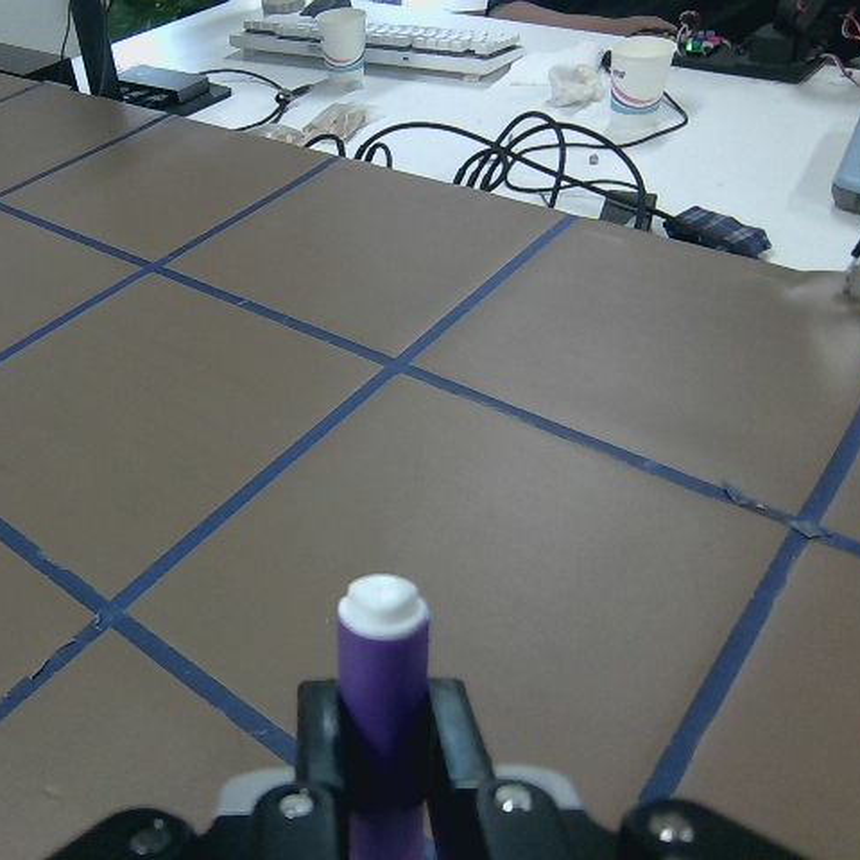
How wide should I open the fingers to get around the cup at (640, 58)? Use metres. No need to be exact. Roughly 0.06 metres
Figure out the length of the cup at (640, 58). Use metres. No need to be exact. Roughly 0.09 metres
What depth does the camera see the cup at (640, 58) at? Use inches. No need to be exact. Roughly 36 inches
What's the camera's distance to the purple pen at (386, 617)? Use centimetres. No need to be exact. Roughly 13 centimetres
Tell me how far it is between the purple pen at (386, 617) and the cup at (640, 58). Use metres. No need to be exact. Roughly 0.96 metres
